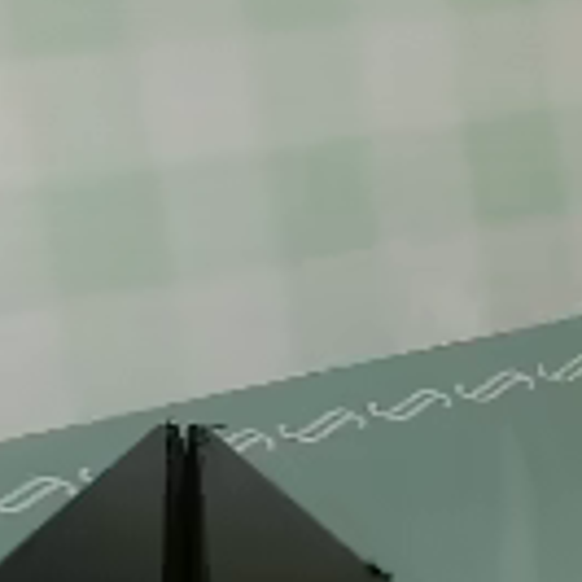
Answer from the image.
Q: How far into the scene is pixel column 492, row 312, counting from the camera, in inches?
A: 15.5 inches.
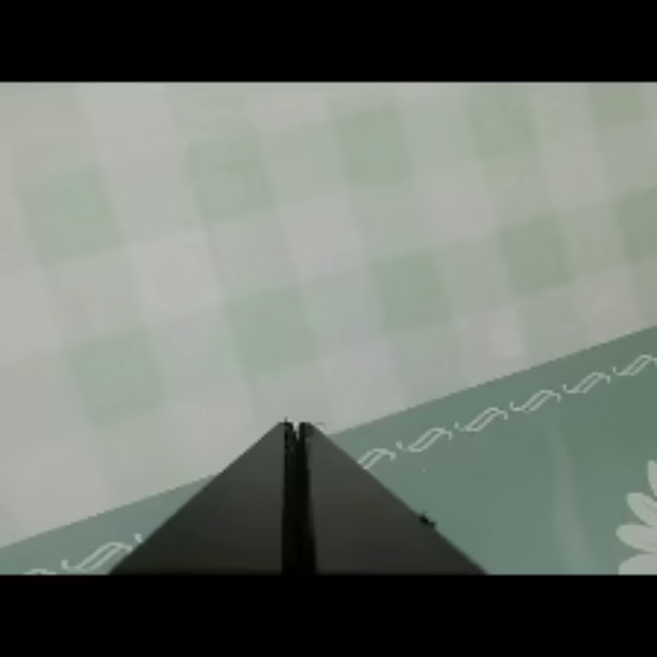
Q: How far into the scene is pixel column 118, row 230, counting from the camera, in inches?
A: 13.3 inches.
